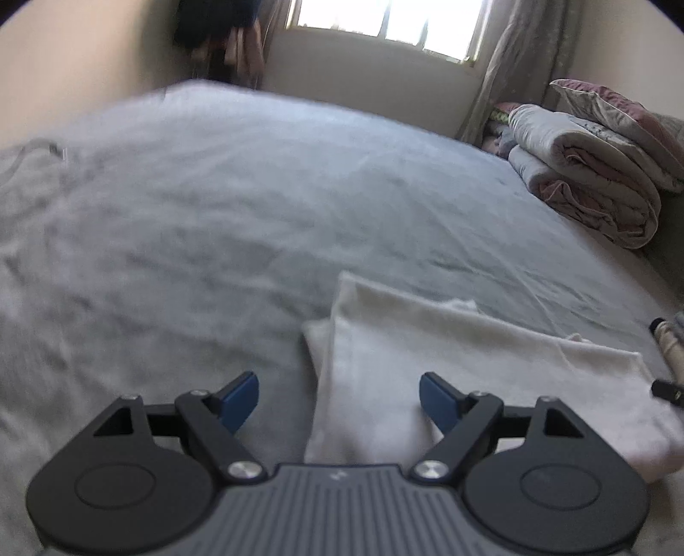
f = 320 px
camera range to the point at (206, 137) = 19.5 in
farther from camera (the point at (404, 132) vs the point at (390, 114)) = the point at (390, 114)
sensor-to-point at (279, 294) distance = 8.8 in
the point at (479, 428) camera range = 3.0 in
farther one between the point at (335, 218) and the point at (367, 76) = the point at (367, 76)
